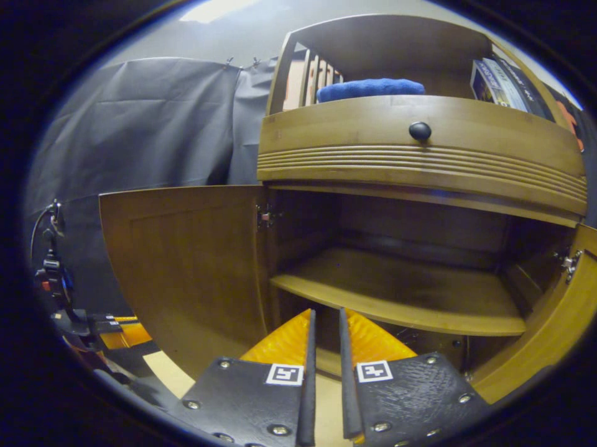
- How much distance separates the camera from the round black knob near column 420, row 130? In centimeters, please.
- about 16.6 centimeters
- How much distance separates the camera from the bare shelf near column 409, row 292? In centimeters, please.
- about 32.3 centimeters
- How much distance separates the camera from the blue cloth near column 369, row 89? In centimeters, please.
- about 22.5 centimeters
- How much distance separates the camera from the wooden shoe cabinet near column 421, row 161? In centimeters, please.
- about 18.1 centimeters
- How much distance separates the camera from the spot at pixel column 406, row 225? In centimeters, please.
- about 52.0 centimeters
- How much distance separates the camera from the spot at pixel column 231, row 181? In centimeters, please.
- about 68.6 centimeters
